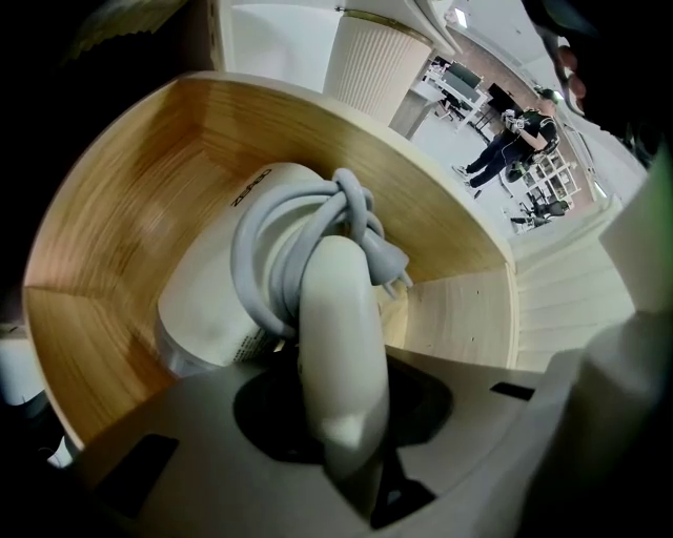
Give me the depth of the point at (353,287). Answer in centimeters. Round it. I'd say 7 centimetres.
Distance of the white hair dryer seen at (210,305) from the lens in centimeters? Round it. 6 centimetres or so.
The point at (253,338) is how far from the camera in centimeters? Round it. Depth: 7 centimetres.
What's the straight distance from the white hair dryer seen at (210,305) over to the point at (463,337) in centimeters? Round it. Approximately 15 centimetres.
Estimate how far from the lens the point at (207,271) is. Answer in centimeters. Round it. Estimated at 7 centimetres.
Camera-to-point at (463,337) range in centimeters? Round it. Approximately 8 centimetres.
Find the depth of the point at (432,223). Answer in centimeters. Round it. I'd estimate 8 centimetres.
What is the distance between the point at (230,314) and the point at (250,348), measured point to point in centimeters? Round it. ~2 centimetres
